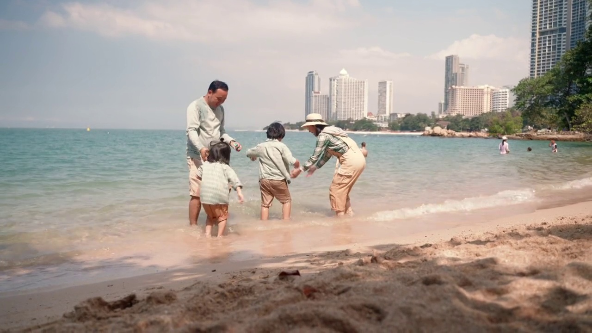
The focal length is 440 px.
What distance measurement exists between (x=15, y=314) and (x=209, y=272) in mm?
1529

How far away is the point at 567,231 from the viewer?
4297 millimetres

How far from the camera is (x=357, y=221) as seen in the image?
696cm

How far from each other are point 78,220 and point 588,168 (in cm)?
1699

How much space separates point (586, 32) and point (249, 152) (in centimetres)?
5059

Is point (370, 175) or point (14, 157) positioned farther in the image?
point (14, 157)

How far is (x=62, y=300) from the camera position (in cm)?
342

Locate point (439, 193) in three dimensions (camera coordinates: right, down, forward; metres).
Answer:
(3.43, 0.63, 10.53)

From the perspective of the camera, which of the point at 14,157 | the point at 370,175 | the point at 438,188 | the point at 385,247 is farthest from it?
the point at 14,157

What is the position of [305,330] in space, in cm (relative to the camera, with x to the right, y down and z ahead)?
(5, 78, 209)

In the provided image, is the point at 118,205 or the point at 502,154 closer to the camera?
the point at 118,205

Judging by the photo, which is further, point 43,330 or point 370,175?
point 370,175

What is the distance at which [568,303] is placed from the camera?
7.64ft

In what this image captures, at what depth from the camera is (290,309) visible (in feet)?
7.55

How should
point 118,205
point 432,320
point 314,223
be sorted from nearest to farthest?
1. point 432,320
2. point 314,223
3. point 118,205

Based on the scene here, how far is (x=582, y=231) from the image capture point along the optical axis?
4.18 metres

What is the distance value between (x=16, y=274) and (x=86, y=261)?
0.68m

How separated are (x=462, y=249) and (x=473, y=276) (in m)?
0.94

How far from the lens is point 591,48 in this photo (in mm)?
44219

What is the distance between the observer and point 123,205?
336 inches

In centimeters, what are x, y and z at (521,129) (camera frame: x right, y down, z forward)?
(3985, -651, 7812)

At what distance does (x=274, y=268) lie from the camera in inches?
157

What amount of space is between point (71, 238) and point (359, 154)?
438cm
